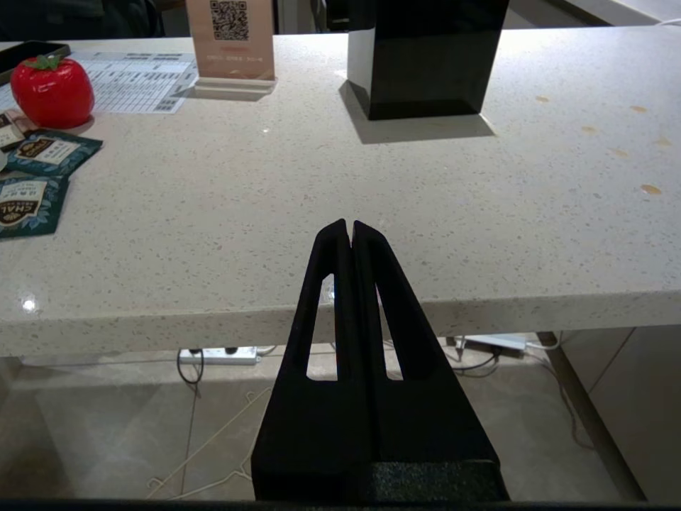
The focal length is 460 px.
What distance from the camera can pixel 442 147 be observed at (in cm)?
49.6

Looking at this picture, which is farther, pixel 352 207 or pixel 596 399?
pixel 596 399

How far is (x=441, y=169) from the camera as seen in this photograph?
46.1cm

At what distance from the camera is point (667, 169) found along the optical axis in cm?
46.9

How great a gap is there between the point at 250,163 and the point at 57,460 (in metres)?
1.087

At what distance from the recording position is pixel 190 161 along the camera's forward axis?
45.9 centimetres

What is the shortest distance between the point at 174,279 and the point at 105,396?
3.636 ft

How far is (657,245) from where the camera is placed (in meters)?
0.381

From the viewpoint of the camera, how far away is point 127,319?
0.308 meters

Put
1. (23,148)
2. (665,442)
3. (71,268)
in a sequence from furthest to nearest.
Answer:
1. (665,442)
2. (23,148)
3. (71,268)

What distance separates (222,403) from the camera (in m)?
1.229

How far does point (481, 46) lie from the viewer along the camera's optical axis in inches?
19.79

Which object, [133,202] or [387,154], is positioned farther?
[387,154]

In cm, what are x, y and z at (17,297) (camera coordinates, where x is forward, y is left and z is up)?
(31.7, 23.5, -3.0)

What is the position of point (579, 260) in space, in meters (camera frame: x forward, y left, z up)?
(0.364, -0.183, -0.004)

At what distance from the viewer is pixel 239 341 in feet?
1.078

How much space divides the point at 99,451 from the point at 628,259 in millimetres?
1235

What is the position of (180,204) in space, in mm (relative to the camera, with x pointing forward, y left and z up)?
(402, 143, 45)

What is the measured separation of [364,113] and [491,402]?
0.968 meters

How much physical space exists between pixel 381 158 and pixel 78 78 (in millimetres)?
340

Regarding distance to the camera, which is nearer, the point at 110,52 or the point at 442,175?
the point at 442,175

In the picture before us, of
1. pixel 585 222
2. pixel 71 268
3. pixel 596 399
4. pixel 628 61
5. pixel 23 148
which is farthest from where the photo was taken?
pixel 596 399

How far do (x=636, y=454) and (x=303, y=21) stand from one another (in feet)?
6.041
